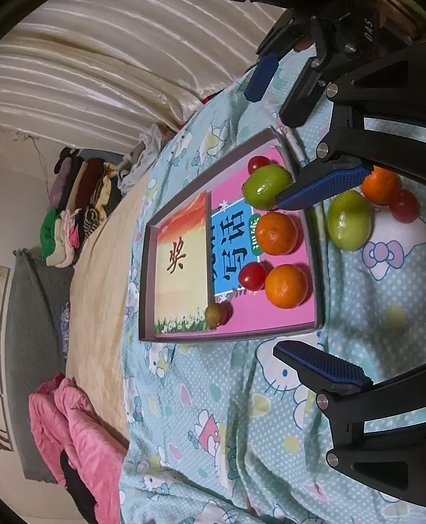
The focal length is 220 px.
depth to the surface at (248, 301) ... 23 cm.
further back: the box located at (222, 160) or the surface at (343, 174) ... The box located at (222, 160).
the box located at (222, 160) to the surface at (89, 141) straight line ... 175 cm.
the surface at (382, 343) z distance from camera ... 11 cm.
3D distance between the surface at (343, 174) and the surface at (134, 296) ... 45 cm.
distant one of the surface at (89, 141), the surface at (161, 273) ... The surface at (89, 141).
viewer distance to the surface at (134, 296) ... 44 cm.
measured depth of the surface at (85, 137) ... 137 cm.
